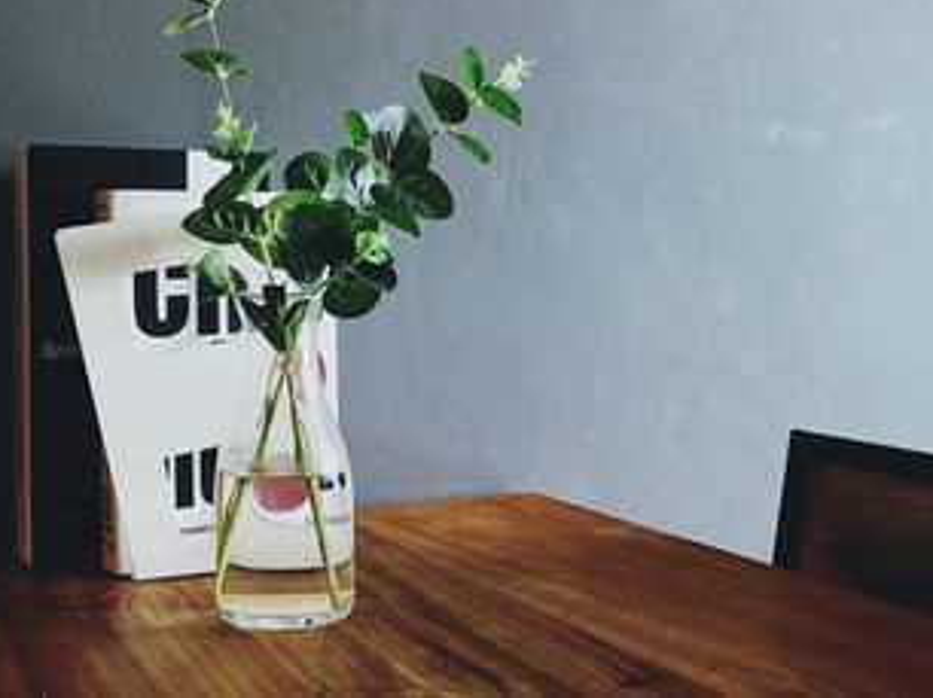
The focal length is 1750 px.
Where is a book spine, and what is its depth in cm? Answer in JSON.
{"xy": [22, 358], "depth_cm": 97.0}
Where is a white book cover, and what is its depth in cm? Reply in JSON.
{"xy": [163, 376], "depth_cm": 94.4}
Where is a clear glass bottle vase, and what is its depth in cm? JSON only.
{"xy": [288, 501], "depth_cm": 87.7}
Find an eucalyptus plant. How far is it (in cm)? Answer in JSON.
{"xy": [315, 196], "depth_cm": 87.2}
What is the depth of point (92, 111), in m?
1.096
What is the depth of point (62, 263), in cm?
93.1
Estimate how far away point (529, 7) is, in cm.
124.0
